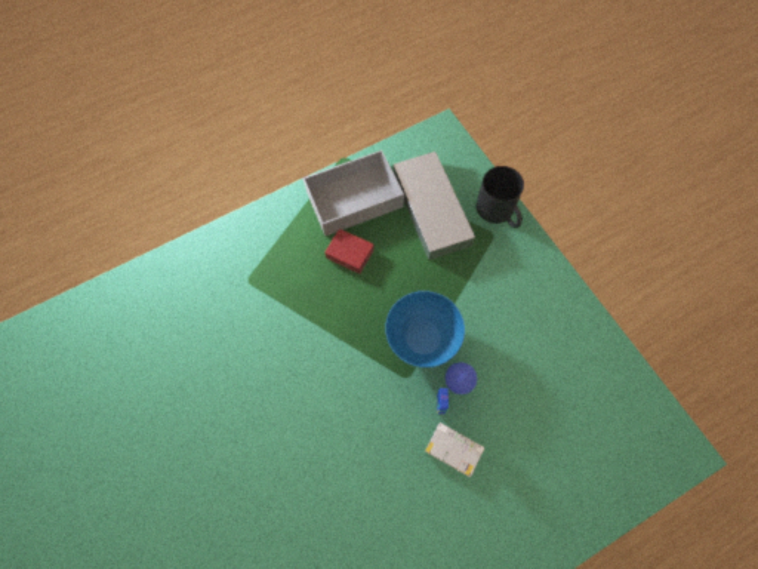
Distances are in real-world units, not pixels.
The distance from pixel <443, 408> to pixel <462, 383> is 0.059 m.
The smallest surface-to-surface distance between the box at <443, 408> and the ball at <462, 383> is 0.010 m.
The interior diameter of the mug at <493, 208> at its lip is 0.079 m.
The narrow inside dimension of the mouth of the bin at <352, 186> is 0.113 m.
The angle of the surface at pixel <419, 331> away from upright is 89°.
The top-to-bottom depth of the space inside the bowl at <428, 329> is 0.060 m.
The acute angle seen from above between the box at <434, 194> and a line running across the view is 71°.
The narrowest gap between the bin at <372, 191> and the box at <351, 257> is 0.009 m.
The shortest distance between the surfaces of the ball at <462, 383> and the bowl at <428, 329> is 0.013 m.
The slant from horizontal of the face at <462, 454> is 0°.
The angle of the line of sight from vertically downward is 22°.
